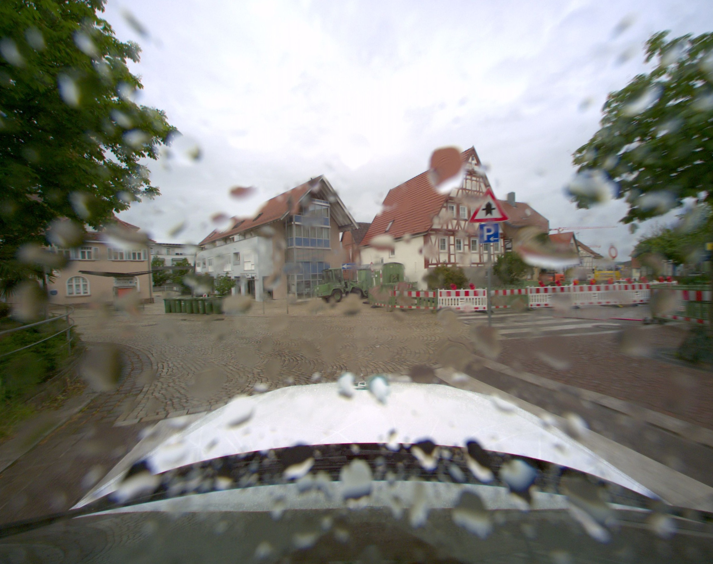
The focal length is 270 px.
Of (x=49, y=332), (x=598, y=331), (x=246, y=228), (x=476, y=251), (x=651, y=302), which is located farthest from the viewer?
(x=246, y=228)

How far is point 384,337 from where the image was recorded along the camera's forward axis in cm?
770

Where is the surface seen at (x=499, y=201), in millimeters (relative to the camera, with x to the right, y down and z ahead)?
(2945, -1652, 5690)

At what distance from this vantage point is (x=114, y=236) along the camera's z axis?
29.8 meters

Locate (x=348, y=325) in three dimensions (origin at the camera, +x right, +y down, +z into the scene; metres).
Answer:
(-0.51, 1.68, 10.04)

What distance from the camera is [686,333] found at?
4.76 meters

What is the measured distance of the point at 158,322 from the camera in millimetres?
15336

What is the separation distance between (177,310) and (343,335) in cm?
1611

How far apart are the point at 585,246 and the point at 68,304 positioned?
90187 mm

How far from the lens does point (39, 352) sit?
3.71 meters

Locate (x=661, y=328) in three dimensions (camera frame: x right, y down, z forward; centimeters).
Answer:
(777, 124, 692)

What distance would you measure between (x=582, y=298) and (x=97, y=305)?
43.0 meters

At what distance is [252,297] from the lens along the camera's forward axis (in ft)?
121

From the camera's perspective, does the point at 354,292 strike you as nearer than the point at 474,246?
Yes

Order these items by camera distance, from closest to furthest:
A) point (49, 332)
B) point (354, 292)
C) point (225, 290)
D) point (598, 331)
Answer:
point (49, 332)
point (598, 331)
point (354, 292)
point (225, 290)

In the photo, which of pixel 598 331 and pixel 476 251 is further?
pixel 476 251

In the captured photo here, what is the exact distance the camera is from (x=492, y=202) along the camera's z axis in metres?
5.70

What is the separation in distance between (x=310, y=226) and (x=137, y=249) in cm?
2017

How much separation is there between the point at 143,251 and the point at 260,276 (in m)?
14.5

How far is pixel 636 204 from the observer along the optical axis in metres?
5.41

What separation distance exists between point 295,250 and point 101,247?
67.1 feet

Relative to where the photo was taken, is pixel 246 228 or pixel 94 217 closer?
pixel 94 217

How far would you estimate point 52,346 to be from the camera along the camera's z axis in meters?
4.25
